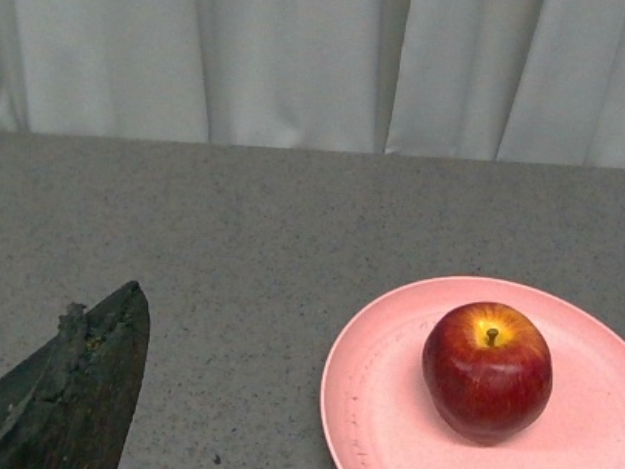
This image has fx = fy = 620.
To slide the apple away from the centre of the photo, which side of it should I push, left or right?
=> Left
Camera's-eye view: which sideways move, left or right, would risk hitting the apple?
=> Right
